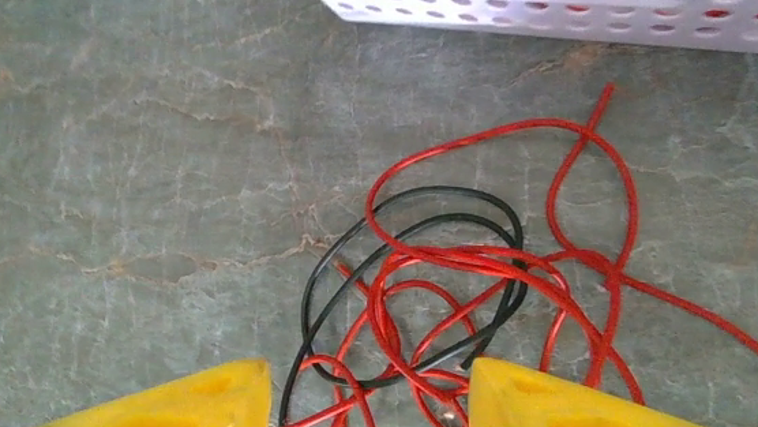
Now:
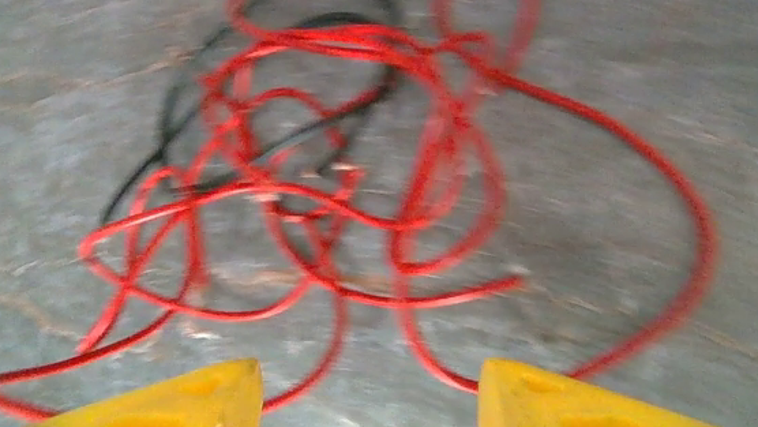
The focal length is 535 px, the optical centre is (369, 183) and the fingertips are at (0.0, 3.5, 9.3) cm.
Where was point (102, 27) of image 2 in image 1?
[237, 214]
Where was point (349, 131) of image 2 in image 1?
[483, 320]
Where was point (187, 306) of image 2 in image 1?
out of view
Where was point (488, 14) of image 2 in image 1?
[594, 216]
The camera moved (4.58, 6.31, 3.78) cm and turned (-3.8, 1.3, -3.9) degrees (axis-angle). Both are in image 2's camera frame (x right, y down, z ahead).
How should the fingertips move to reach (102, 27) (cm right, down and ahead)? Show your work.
In image 1: (237, 214)
Lens distortion: small
Corrected for the turn = (237, 214) rotated by (3.8, -1.3, 3.9) degrees = (224, 169)
Shift in y = 169 − 27 = 142 px
Pixels from centre = 169 − 183 = -14 px
Depth = (focal length × move down − pixels from centre × move ahead) ÷ shift = (535 × 6.31 − (-14) × 3.78) ÷ 142 = (3375.85 − (-52.92)) ÷ 142 = 3428.77 ÷ 142 = 24.1 cm
Right of the camera = (x − centre x) × depth ÷ focal length = (102 − 369) × 24.1 ÷ 535 = -12.0 cm
Down from the camera = (y − centre y) × depth ÷ focal length = (27 − 183) × 24.1 ÷ 535 = -7.0 cm
Offset = (right, down, depth) − fingertips = (-12.0, -7.0, 24.1) − (0.0, 3.5, 9.3) = (-12.0, -10.5, 14.8) cm
Between the fingers? no
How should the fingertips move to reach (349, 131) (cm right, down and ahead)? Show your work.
In image 1: (483, 320)
Lens distortion: small
Corrected for the turn = (483, 320) rotated by (3.8, -1.3, 3.9) degrees = (461, 289)
Shift in y = 289 − 131 = 158 px
Pixels from centre = 289 − 183 = 106 px
Depth = (focal length × move down − pixels from centre × move ahead) ÷ shift = (535 × 6.31 − 106 × 3.78) ÷ 158 = (3375.85 − 400.68) ÷ 158 = 2975.17 ÷ 158 = 18.8 cm
Right of the camera = (x − centre x) × depth ÷ focal length = (349 − 369) × 18.8 ÷ 535 = -0.7 cm
Down from the camera = (y − centre y) × depth ÷ focal length = (131 − 183) × 18.8 ÷ 535 = -1.8 cm
Offset = (right, down, depth) − fingertips = (-0.7, -1.8, 18.8) − (0.0, 3.5, 9.3) = (-0.7, -5.3, 9.5) cm
Between the fingers? no
